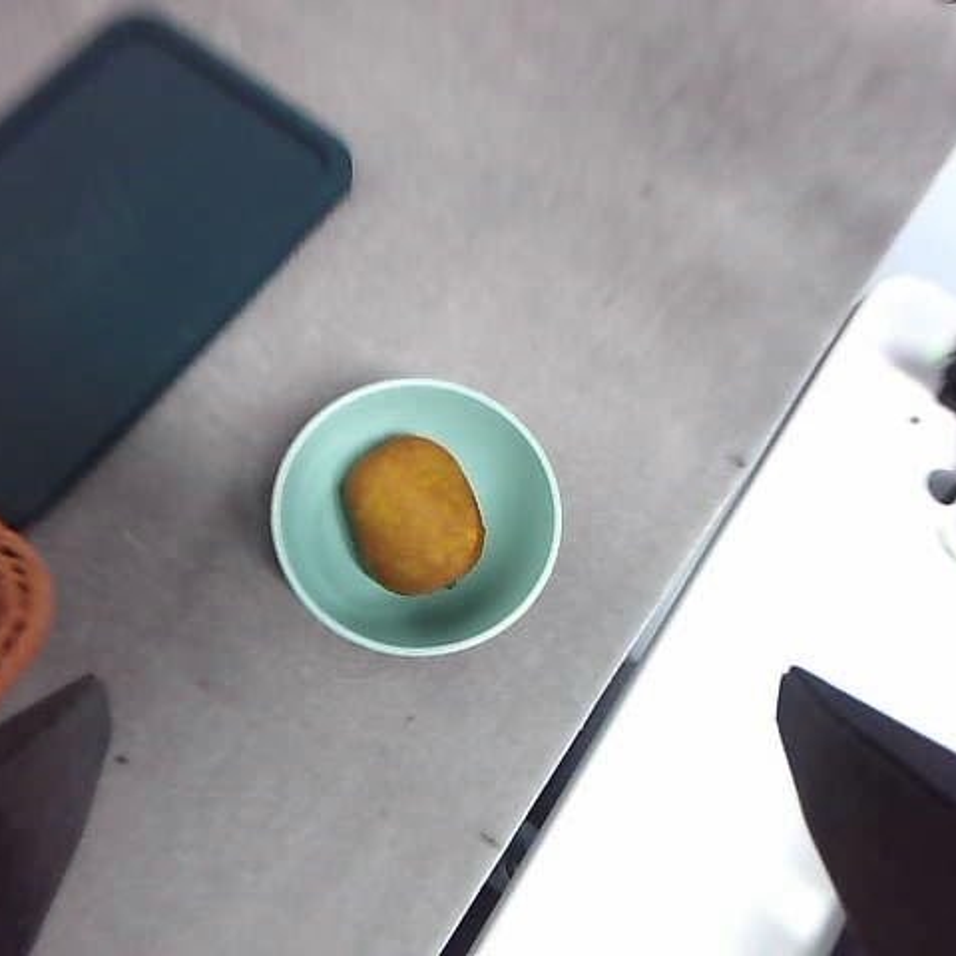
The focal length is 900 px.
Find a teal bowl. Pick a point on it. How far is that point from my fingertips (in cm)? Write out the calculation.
Where the fingertips would meet: pixel (454, 696), depth ≈ 12.3 cm
Teal bowl: pixel (496, 449), depth ≈ 41.0 cm
Ahead = object depth - fingertip depth = 41.0 - 12.3 = 28.7 cm
Right of the fingertips ≈ 2.2 cm
Down from the fingertips ≈ -4.3 cm
Straight-line distance = √(ahead² + right² + down²) = √(28.7² + 2.2² + (-4.3)²) = 29.1 cm
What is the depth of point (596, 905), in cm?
37.8
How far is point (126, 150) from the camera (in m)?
0.476
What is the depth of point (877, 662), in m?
0.422
